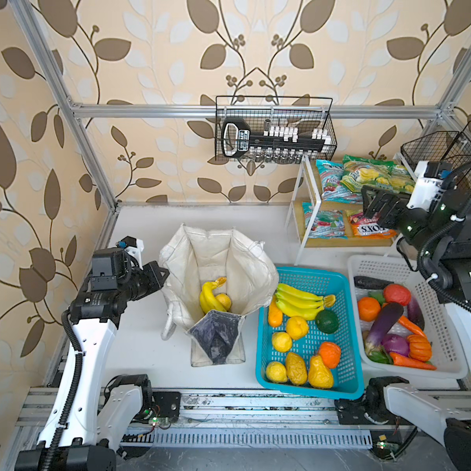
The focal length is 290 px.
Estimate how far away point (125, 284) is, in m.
0.612
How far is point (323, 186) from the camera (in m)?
0.776
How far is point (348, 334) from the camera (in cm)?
79.7
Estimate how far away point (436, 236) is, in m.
0.461
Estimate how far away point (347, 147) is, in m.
1.057
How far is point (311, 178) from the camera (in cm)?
80.0
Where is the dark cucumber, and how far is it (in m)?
(369, 283), 0.942 m
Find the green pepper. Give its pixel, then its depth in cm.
(380, 356), 77.7 cm
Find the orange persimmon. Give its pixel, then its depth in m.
(330, 352), 0.784 m
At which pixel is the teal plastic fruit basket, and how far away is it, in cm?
(307, 342), 86.9 cm
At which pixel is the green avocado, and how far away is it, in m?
(326, 320), 0.844 m
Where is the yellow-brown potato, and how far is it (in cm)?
(296, 366), 78.0 cm
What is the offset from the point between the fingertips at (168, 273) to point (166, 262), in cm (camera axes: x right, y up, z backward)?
-0.7, 2.7, -1.2
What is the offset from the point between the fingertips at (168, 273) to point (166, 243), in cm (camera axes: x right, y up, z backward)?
-0.4, 7.9, 0.0
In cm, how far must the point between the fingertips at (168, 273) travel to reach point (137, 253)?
11.0
